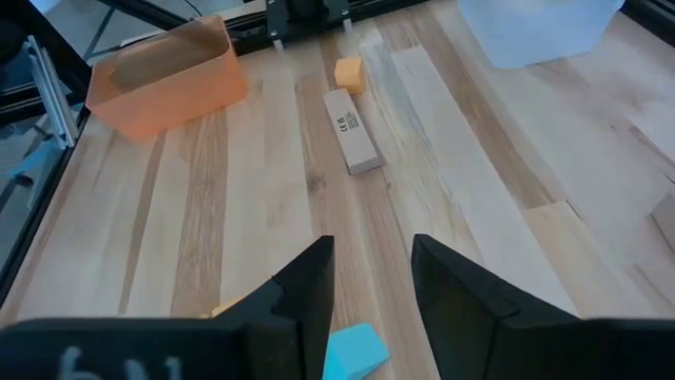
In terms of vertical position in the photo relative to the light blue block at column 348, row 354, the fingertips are further up.
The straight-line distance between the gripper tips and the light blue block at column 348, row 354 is 146 millimeters.
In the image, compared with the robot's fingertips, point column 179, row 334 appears lower.
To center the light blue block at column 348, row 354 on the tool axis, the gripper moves 6 millimeters left and 123 millimeters down.
